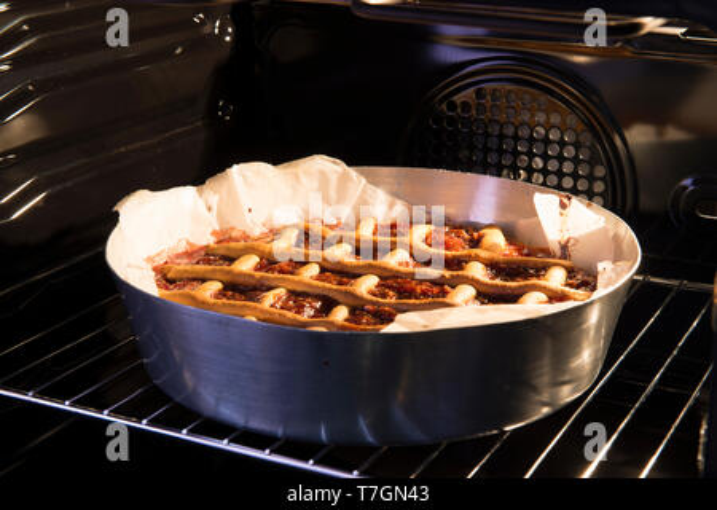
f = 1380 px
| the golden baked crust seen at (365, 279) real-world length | 25.5 centimetres |
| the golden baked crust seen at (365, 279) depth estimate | 80.2 centimetres |
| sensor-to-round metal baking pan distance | 66.4 centimetres |
